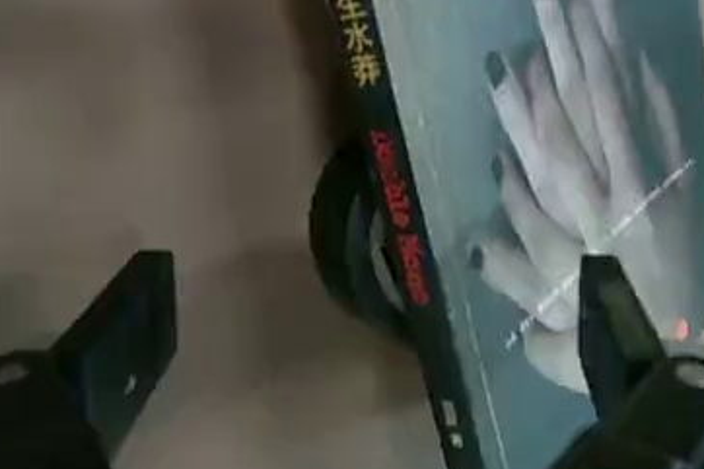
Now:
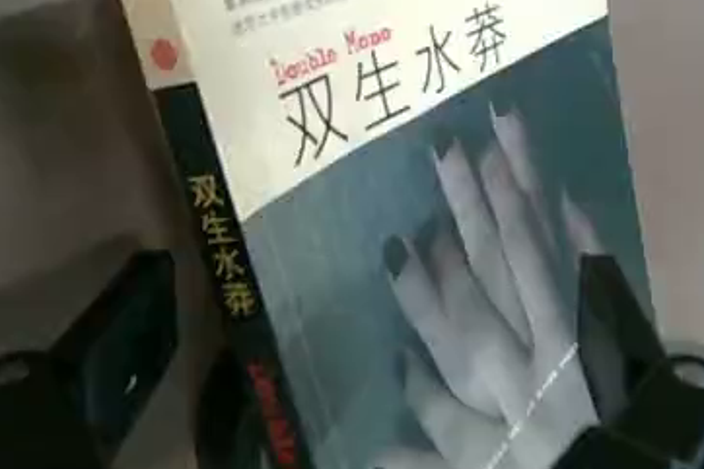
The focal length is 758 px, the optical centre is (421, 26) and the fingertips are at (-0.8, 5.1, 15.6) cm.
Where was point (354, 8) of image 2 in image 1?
out of view
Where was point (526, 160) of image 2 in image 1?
[610, 15]
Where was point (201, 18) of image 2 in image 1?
out of view
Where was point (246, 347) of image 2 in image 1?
[370, 112]
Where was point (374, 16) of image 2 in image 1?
out of view
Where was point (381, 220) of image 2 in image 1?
[485, 34]
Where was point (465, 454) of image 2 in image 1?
[549, 261]
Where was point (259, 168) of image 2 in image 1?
out of view
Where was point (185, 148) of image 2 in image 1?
out of view
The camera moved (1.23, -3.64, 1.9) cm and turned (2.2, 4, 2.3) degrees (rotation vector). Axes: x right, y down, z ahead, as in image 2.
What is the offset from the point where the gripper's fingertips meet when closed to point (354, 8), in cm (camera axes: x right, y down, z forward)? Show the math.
Same point in image 1: out of view, so can't triangulate
Depth by eye ≈ 17.5 cm
Right of the camera = (x - centre x) · depth / focal length = (354 - 421) · 17.5 / 758 = -1.5 cm
Down from the camera = (y - centre y) · depth / focal length = (8 - 26) · 17.5 / 758 = -0.4 cm
From the fingertips = (right, down, depth) - fingertips = (-1.5, -0.4, 17.5) - (-0.8, 5.1, 15.6) = (-0.7, -5.5, 1.9) cm
Would the fingertips close on that exact spot? no
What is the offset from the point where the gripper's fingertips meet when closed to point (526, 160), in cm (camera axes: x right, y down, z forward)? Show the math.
Same point in image 1: (610, 15)
Lens distortion: small
Corrected for the turn = (610, 15) rotated by (-2.2, -4, -2.3) degrees = (555, 38)
Shift in y = 38 - 160 = -122 px
Pixels from centre = 38 - 26 = 12 px
Depth = (focal length · move down - pixels from centre · move ahead) / shift = (758 · (-3.64) - 12 · 1.9) / (-122) = (-2759.12 - 22.8) / (-122) = -2781.92 / (-122) = 22.8 cm
Right of the camera = (x - centre x) · depth / focal length = (526 - 421) · 22.8 / 758 = 3.2 cm
Down from the camera = (y - centre y) · depth / focal length = (160 - 26) · 22.8 / 758 = 4.0 cm
From the fingertips = (right, down, depth) - fingertips = (3.2, 4.0, 22.8) - (-0.8, 5.1, 15.6) = (4.0, -1.1, 7.2) cm
Would the fingertips close on that exact spot? no
